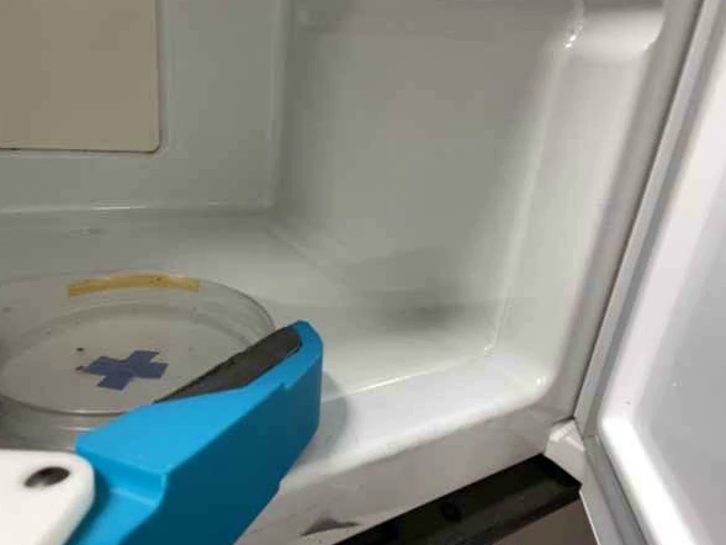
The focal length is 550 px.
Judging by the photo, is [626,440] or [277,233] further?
[277,233]

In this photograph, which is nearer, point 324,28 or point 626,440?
point 626,440

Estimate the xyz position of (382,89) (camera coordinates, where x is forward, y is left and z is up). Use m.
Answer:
(0.279, -0.010, 0.092)

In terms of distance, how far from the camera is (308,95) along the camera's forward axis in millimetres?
335

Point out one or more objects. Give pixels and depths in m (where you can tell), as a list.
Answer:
- incubator (391,143): 0.277 m
- petri dish (33,344)

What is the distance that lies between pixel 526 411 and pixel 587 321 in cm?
4.0

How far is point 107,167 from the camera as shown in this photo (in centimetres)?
34.4

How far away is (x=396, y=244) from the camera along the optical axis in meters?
0.279

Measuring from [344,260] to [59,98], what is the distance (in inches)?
7.36

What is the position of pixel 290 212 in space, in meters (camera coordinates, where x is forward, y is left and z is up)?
(0.366, 0.048, 0.039)

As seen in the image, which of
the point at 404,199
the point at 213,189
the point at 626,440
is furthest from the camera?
the point at 213,189

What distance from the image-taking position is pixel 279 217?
376mm

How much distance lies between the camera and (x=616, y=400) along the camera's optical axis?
201mm

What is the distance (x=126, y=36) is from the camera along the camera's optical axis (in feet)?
1.037

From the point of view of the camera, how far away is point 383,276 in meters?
0.284

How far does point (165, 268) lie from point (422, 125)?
14.8cm

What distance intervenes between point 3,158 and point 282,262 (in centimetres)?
17.4

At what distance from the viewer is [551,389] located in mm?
213
